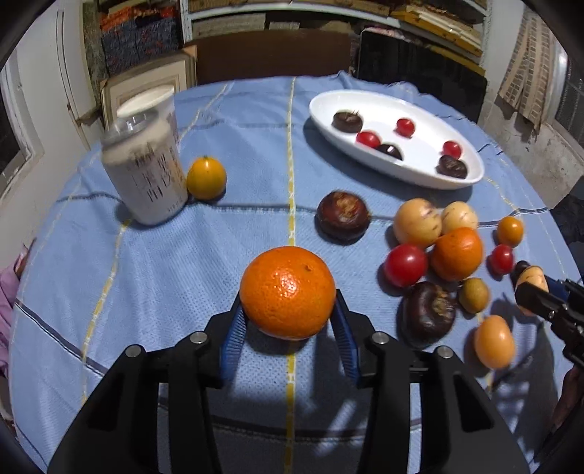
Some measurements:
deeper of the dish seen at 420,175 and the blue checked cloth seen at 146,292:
dish
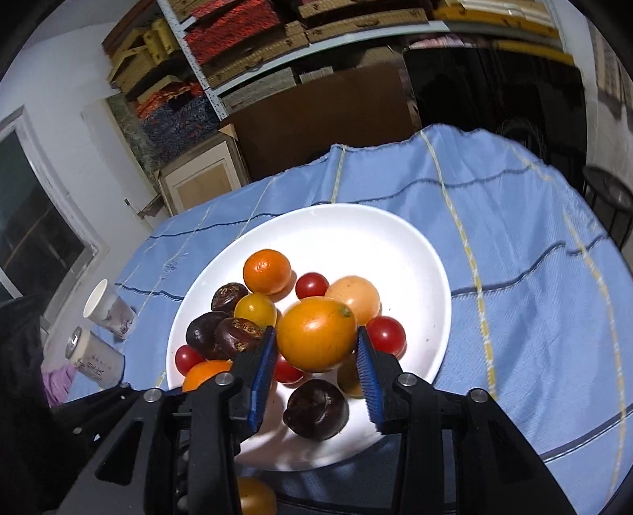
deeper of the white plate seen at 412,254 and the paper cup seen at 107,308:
paper cup
